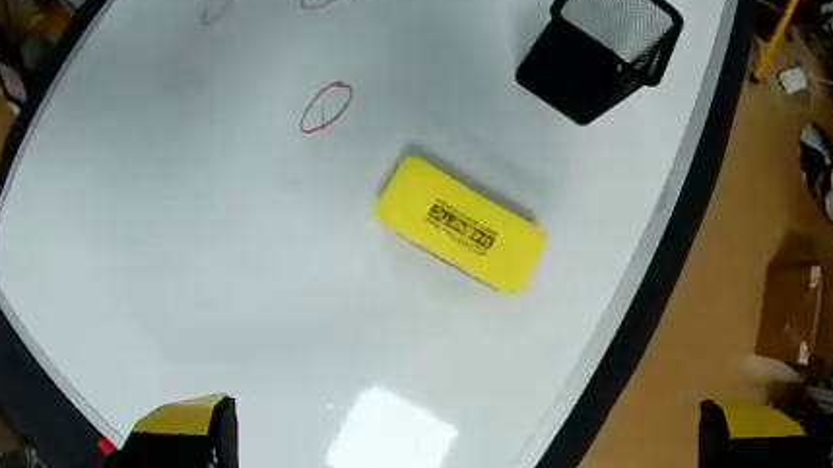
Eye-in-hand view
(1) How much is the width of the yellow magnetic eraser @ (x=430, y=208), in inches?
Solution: 1.9 inches
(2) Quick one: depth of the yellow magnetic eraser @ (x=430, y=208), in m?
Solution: 0.262 meters
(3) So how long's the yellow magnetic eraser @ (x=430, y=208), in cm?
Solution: 11.1 centimeters
